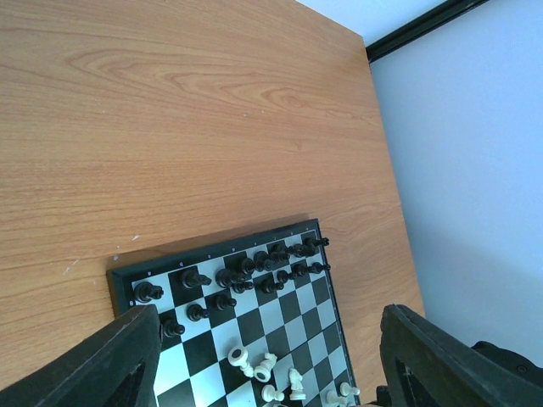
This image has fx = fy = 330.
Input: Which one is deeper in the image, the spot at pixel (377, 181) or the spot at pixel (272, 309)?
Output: The spot at pixel (377, 181)
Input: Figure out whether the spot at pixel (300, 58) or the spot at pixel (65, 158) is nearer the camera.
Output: The spot at pixel (65, 158)
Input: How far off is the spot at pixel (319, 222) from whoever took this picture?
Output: Approx. 19.4 inches
